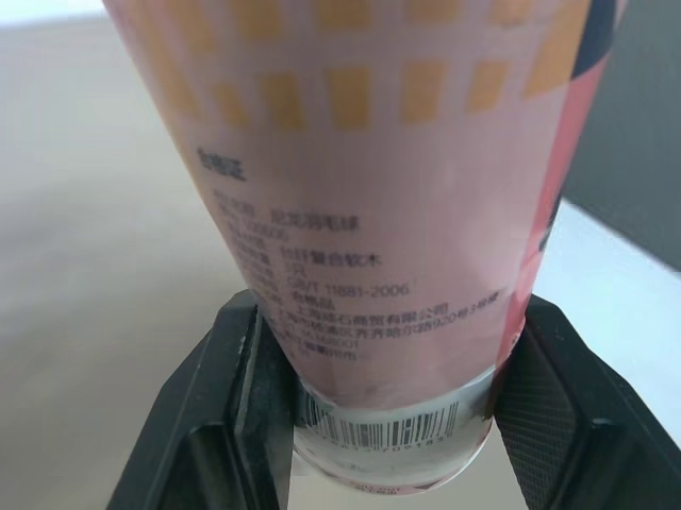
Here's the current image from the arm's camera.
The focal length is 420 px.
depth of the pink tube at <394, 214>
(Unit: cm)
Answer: 5.2 cm or so.
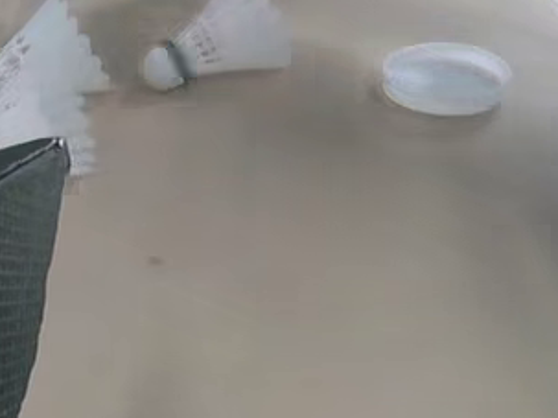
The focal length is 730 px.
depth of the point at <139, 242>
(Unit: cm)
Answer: 28.7 cm or so.
